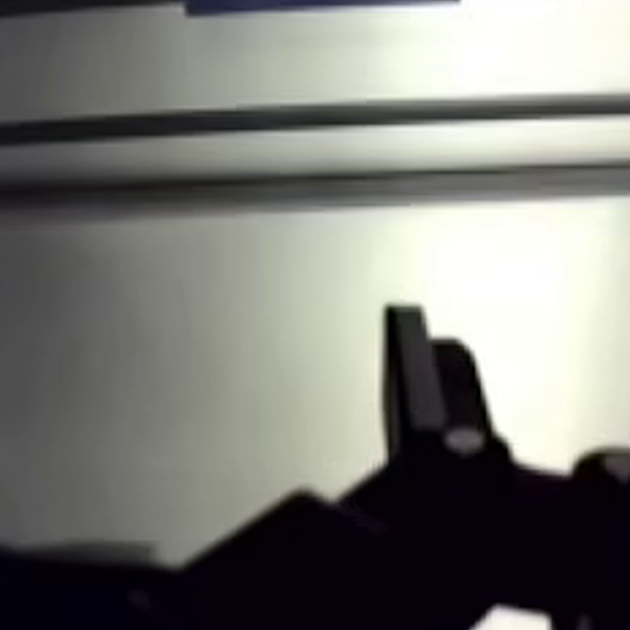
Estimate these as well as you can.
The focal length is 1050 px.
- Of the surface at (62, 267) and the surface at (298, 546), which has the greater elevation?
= surface at (298, 546)
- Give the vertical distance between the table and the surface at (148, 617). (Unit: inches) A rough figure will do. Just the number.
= 11
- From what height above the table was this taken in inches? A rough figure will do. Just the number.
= 13
